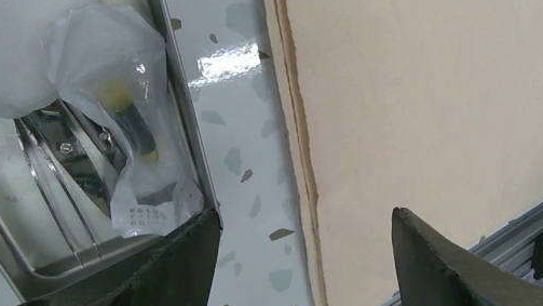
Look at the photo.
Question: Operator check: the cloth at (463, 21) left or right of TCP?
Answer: Right.

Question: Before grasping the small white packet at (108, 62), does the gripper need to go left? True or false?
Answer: True.

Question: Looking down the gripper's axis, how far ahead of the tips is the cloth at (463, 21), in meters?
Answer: About 0.174 meters.

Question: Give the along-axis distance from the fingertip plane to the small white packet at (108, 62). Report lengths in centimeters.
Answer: About 5.3 centimeters.

